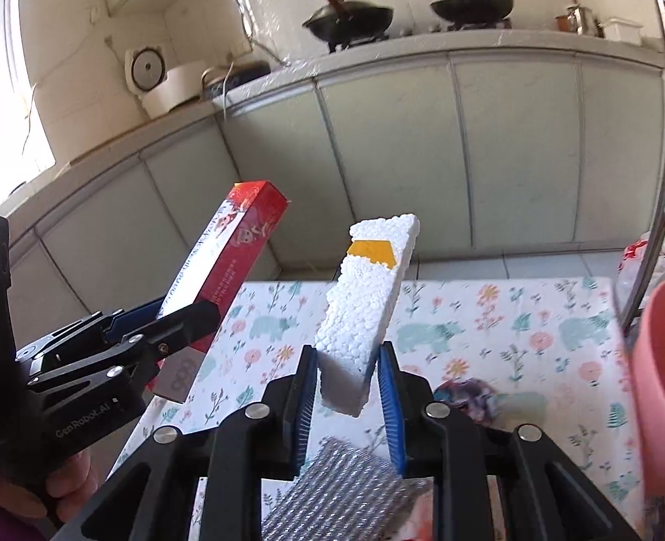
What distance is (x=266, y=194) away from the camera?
171mm

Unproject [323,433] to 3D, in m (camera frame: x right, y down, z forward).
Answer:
(-0.009, 0.140, 0.240)

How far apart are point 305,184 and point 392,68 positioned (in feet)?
1.571

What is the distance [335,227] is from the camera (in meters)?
1.105

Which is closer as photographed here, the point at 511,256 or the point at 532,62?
the point at 532,62

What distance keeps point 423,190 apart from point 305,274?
592 mm

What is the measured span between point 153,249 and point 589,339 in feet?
2.886

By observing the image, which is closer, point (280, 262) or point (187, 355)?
point (187, 355)

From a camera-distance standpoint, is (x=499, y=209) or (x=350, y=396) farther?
(x=499, y=209)

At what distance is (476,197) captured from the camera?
0.883m

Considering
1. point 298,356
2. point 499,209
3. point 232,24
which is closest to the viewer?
point 298,356

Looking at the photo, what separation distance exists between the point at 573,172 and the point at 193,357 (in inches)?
41.59

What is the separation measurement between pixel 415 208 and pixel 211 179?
0.677 meters

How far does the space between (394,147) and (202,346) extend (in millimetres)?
856

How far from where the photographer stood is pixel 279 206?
17.8 cm

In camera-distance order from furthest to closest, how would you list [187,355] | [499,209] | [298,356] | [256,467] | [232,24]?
[232,24] > [499,209] > [298,356] > [187,355] > [256,467]

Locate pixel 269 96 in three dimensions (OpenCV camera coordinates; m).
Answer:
(-0.204, -0.545, 0.848)

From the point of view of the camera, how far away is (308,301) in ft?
1.225

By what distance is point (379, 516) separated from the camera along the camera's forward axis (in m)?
0.164

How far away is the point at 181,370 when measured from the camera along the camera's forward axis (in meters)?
0.144

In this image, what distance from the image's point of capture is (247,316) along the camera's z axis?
39.0 cm

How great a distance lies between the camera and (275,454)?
6.7cm

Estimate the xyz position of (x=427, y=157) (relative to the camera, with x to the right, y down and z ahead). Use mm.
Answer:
(281, -342, 852)
